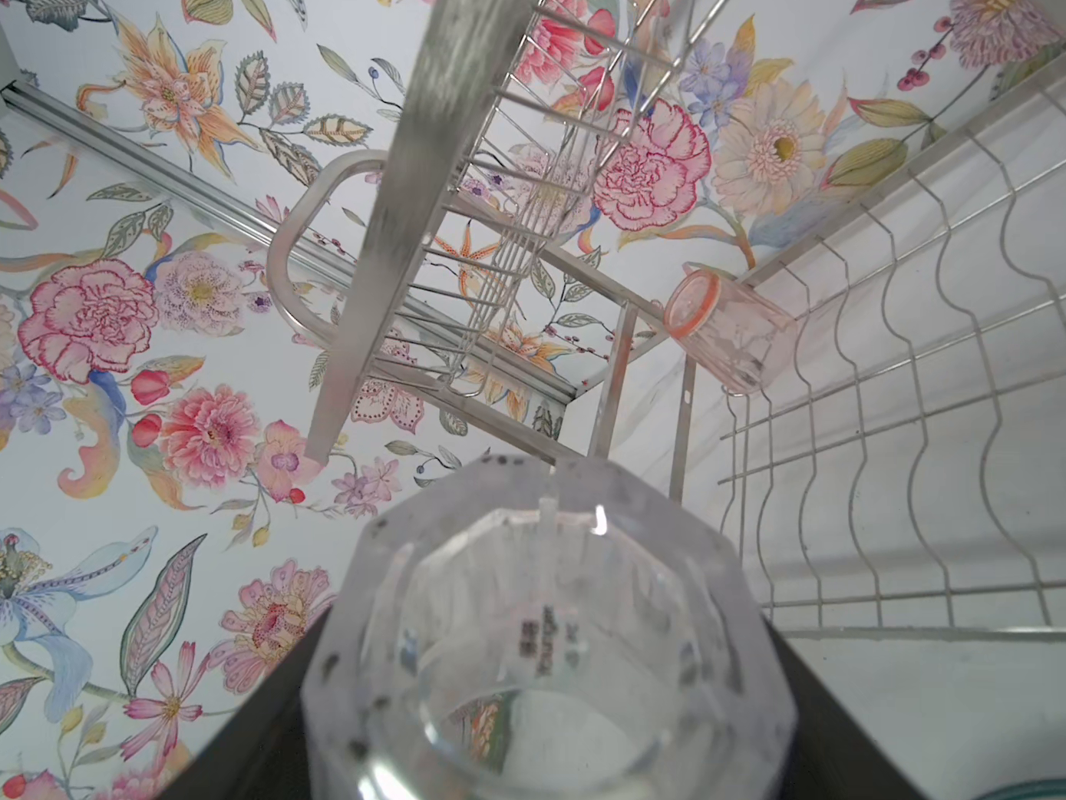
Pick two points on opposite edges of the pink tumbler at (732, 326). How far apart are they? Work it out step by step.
Actual size ~ 6.4 cm
Opposite edges: (705, 367), (755, 292)
Size in pixels = sqrt((755 - 705)**2 + (367 - 292)**2) = 90 px
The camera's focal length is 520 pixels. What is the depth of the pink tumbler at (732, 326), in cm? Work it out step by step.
Depth = focal length * actual size / size in pixels = 520 * 6.4 / 90 = 37.0 cm
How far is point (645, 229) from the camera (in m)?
0.63
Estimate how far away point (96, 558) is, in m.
0.61
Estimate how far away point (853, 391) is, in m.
0.39
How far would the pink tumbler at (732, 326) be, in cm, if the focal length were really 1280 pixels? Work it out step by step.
Depth = focal length * actual size / size in pixels = 1280 * 6.4 / 90 = 91.0 cm
